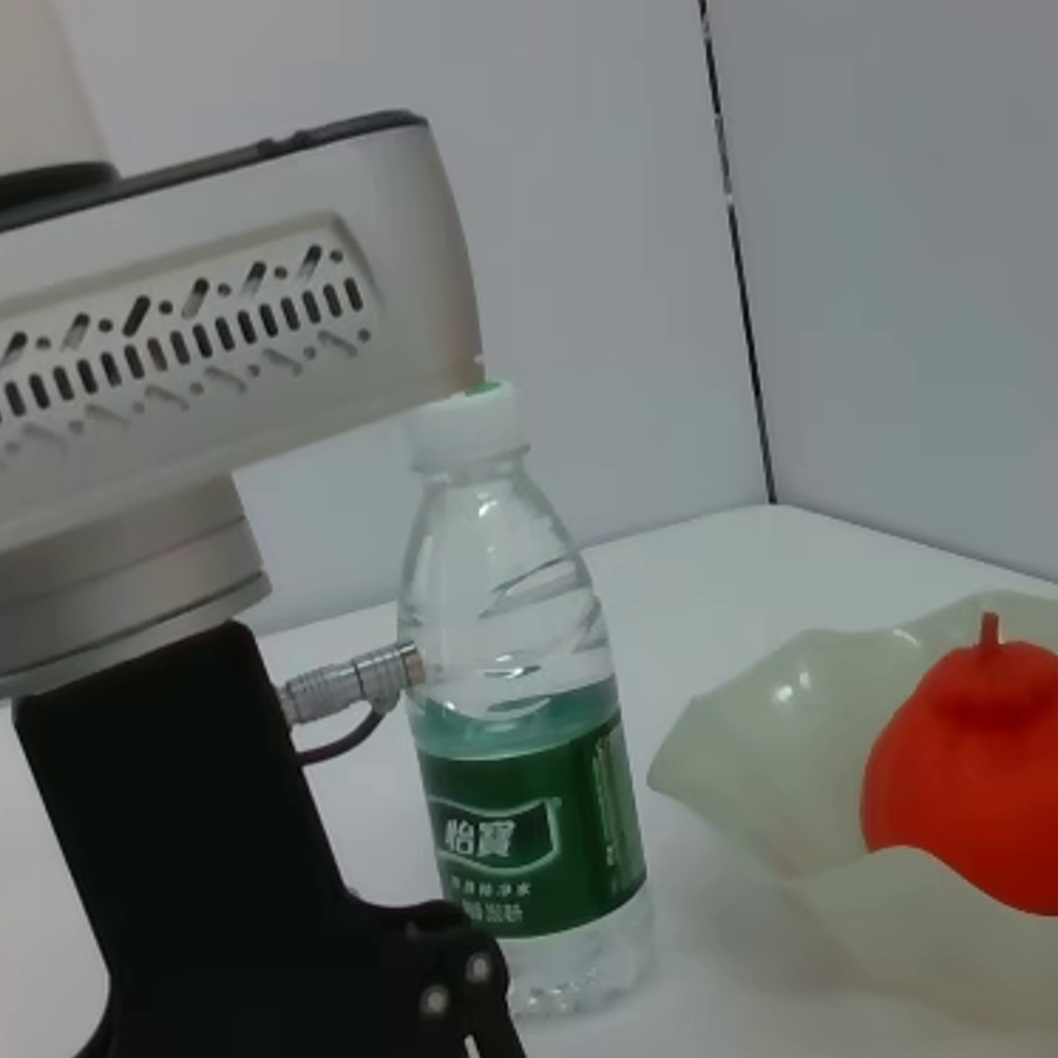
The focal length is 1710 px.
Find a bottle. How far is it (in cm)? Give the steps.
Location: (514, 707)
Edge pixels: (413, 719), (614, 683)
Size in pixels = √((614 - 413)² + (719 - 683)²) = 204 px
Physical size ≈ 5.7 cm
Distance from the camera = focal length · physical size / size in pixels = 1710 · 5.7 / 204 = 47.8 cm
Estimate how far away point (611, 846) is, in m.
0.482
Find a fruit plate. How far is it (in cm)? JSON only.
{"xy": [767, 753], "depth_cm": 56.0}
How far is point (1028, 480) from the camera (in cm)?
80.0
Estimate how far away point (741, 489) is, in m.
1.025
